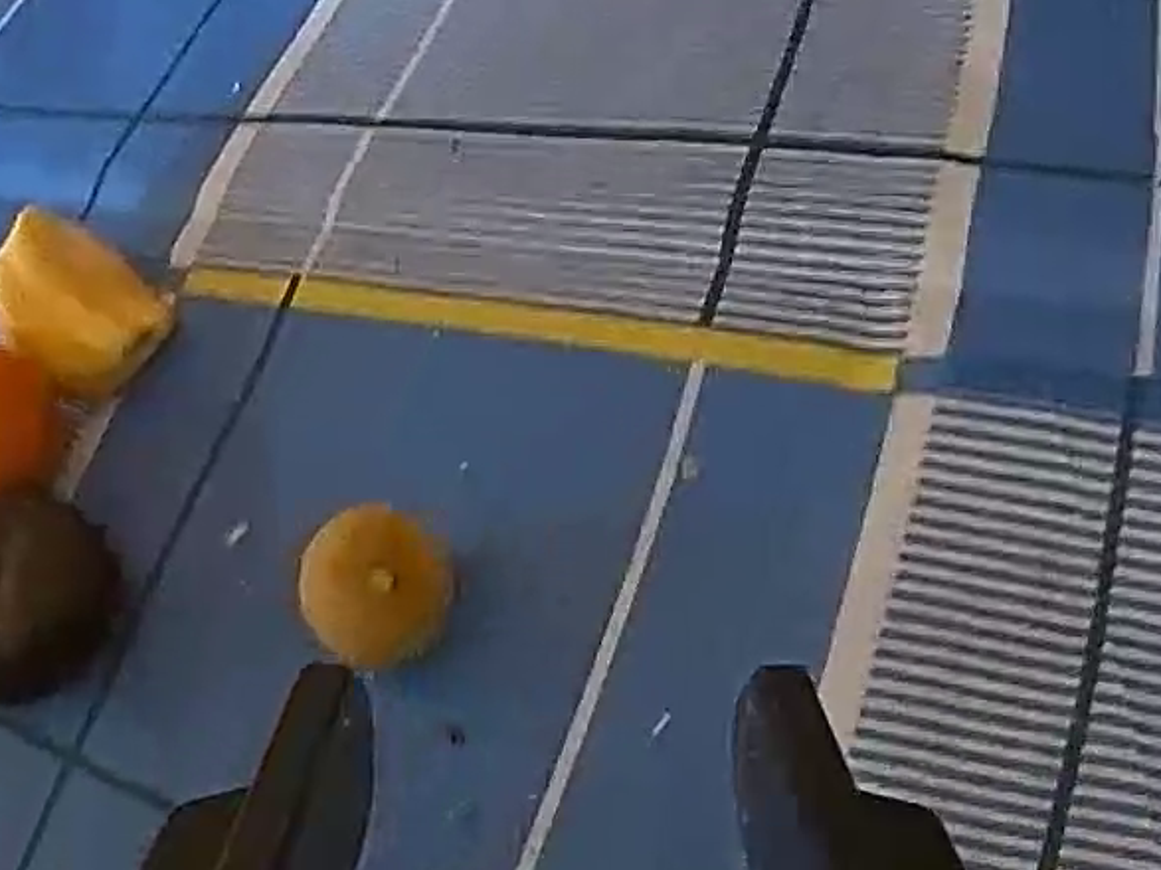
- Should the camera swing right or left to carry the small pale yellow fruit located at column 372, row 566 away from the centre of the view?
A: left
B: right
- B
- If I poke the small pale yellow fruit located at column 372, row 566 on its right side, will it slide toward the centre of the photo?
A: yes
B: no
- B
